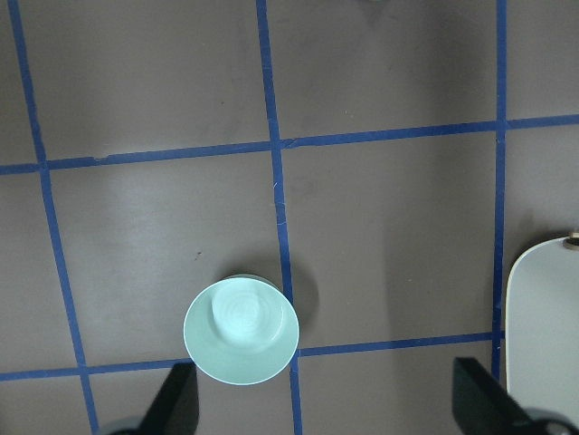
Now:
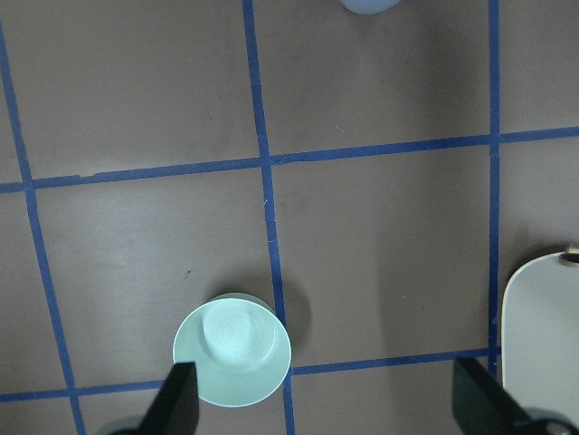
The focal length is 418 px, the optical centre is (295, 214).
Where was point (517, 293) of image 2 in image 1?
[522, 278]
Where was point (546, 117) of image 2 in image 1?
[552, 104]
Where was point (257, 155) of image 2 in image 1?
[267, 139]
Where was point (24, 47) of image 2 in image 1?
[41, 30]
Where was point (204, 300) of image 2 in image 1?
[213, 281]
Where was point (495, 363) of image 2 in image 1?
[498, 348]
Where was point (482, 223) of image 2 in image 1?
[487, 208]
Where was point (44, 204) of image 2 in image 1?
[59, 185]
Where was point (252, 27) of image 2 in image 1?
[264, 12]
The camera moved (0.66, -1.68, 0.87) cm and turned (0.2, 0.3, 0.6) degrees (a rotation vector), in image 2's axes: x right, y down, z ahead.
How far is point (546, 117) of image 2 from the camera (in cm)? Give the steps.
Match in image 1: (552, 104)
Lens distortion: small
Without the rotation = (552, 104) rotated by (-0.2, -0.3, -0.6) degrees = (548, 103)
Disparity in y = 103 - 117 = -14 px
Pixels from centre = 103 - 214 = -111 px
Depth = (focal length · move down - pixels from centre · move ahead) / disparity = (418 · (-1.68) - (-111) · 0.87) / (-14) = (-702.24 - (-96.57)) / (-14) = -605.67 / (-14) = 43.3 cm
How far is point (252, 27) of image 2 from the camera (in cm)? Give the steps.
Match in image 1: (264, 12)
Lens distortion: small
Without the rotation = (264, 12) rotated by (-0.2, -0.3, -0.6) degrees = (260, 14)
Disparity in y = 14 - 27 = -13 px
Pixels from centre = 14 - 214 = -200 px
Depth = (focal length · move down - pixels from centre · move ahead) / disparity = (418 · (-1.68) - (-200) · 0.87) / (-13) = (-702.24 - (-174)) / (-13) = -528.24 / (-13) = 40.6 cm
